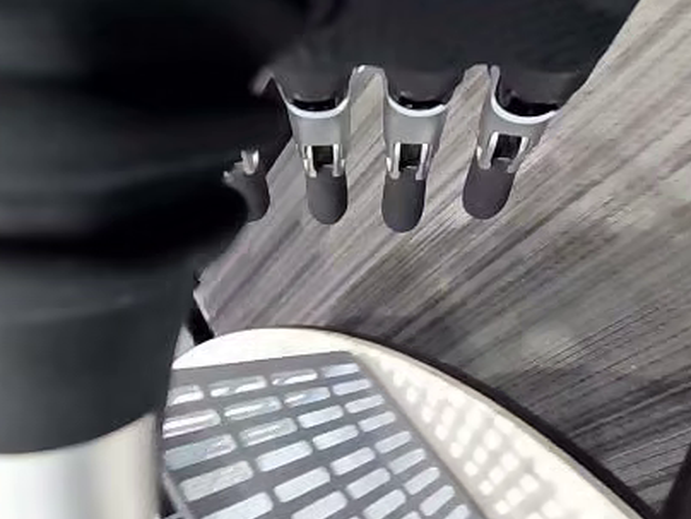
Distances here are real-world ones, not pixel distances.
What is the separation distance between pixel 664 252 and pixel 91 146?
0.666 meters

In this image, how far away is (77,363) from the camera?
0.178 ft

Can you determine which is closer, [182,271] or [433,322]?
[182,271]

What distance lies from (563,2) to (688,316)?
0.626 m

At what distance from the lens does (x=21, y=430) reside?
5.5 cm

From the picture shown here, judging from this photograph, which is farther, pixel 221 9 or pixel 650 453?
pixel 650 453

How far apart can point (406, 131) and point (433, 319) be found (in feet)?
2.123

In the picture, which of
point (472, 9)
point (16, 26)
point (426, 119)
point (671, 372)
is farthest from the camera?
point (671, 372)

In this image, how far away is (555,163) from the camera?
66.0 cm

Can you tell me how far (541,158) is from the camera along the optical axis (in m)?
0.670

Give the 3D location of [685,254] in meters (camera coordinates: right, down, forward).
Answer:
(0.367, -0.004, 0.585)

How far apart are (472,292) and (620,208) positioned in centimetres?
20.4

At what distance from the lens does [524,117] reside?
0.121 m

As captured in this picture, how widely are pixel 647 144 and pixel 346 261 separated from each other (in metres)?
0.433

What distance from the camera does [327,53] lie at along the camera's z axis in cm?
7.7

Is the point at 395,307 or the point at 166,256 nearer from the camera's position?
the point at 166,256

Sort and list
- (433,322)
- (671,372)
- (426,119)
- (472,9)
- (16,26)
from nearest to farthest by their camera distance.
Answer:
(16,26), (472,9), (426,119), (671,372), (433,322)

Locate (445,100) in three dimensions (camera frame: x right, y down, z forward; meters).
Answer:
(0.024, -0.038, 0.131)

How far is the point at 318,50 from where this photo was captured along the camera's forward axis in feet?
0.248

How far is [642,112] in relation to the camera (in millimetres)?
605

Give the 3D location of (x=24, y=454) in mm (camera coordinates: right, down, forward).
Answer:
(-37, 23, 56)

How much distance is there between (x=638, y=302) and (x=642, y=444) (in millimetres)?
170

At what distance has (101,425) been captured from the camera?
0.060 m
